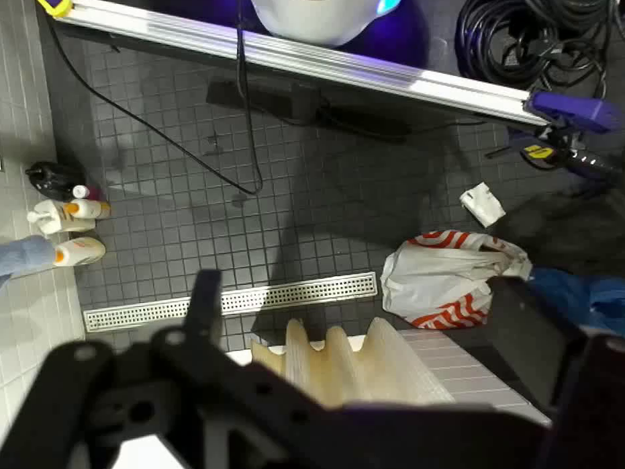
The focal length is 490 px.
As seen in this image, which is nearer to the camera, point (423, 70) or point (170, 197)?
point (423, 70)

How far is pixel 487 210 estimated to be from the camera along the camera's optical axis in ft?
5.176

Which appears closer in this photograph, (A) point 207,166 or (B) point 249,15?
(B) point 249,15

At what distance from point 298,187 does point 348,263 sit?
0.294 metres

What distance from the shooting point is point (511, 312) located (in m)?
0.152

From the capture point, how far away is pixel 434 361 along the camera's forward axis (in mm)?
1211

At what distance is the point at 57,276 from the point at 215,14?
1165mm

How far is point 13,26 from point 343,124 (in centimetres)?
103.5

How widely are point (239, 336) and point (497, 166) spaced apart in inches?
38.76

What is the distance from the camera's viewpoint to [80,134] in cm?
156.1

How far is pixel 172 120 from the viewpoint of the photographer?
1569 millimetres

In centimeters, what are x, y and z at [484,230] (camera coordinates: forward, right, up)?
(161.2, 53.9, 1.2)

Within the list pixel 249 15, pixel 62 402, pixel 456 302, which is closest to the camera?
pixel 62 402

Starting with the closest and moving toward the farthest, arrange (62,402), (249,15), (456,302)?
(62,402) → (249,15) → (456,302)

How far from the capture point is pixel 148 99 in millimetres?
1564

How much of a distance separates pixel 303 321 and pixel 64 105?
3.479 feet

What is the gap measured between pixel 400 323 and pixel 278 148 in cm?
68.6

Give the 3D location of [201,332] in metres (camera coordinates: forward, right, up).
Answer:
(0.119, -0.027, -0.024)

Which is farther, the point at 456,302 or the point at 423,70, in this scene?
the point at 456,302

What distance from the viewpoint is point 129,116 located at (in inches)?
61.76

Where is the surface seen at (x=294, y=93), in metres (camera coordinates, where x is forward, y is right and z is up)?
(1.398, -0.053, 0.401)

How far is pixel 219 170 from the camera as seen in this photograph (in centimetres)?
158.5

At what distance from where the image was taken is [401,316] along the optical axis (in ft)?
5.230
